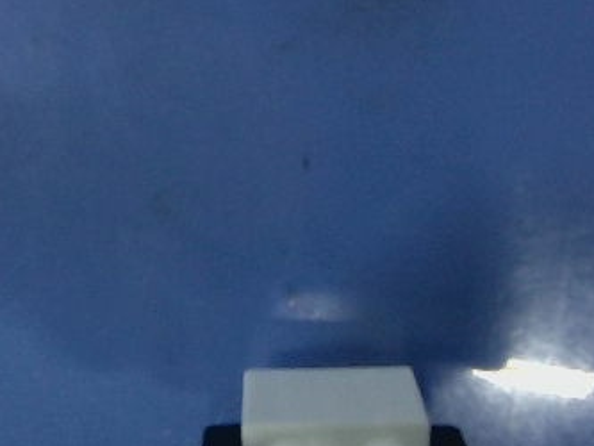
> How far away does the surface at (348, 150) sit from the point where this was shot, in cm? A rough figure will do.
15 cm.
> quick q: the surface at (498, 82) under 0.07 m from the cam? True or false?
false
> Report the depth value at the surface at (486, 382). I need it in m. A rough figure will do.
The camera is 0.16 m from the surface at (486, 382).
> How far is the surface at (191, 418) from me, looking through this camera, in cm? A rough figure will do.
It's about 17 cm away.
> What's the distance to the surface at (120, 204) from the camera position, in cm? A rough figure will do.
Maybe 16 cm.
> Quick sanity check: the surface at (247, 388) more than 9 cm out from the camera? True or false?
true
